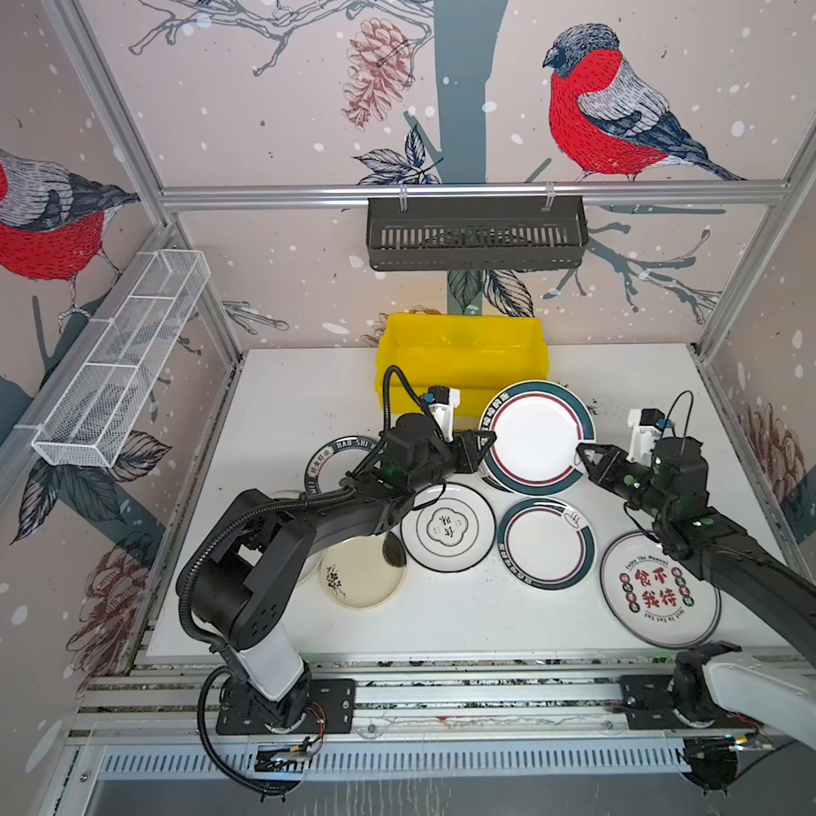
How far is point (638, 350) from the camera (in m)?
1.269
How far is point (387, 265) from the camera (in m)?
0.947
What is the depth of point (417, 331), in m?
1.222
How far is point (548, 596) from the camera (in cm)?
85.6
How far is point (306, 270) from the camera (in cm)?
112.9
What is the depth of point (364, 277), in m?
1.151
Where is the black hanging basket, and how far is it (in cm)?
(455, 234), 109.7 cm
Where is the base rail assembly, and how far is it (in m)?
(415, 722), 0.731 m
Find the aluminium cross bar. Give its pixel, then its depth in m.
(706, 190), 0.953 m
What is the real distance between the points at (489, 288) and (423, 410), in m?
0.489
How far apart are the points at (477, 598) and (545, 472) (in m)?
0.247
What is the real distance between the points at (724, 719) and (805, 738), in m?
0.271
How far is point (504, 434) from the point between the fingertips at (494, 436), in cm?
1.9
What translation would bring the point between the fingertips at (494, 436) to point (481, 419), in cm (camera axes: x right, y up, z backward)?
-2.2, 3.0, 0.7
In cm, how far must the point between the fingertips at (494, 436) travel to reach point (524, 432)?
5.5
